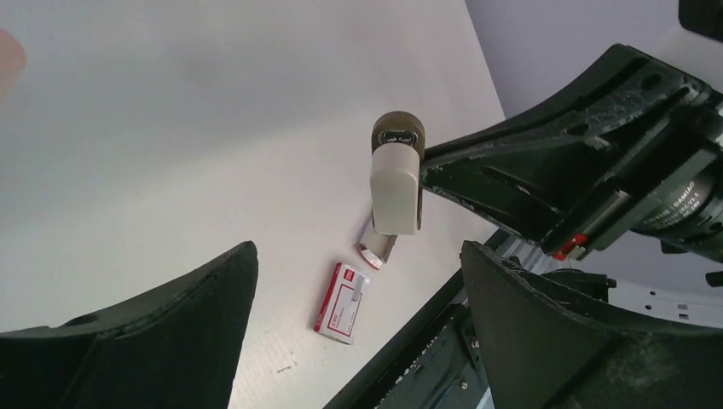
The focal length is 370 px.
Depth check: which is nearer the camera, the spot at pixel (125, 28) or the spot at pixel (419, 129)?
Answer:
The spot at pixel (419, 129)
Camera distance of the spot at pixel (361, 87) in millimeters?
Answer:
429 millimetres
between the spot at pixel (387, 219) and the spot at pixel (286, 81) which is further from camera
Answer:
The spot at pixel (286, 81)
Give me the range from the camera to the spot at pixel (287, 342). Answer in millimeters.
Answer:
314 millimetres
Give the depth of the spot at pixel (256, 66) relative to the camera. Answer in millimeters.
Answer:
339 millimetres
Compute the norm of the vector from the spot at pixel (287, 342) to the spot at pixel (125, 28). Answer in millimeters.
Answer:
275 millimetres
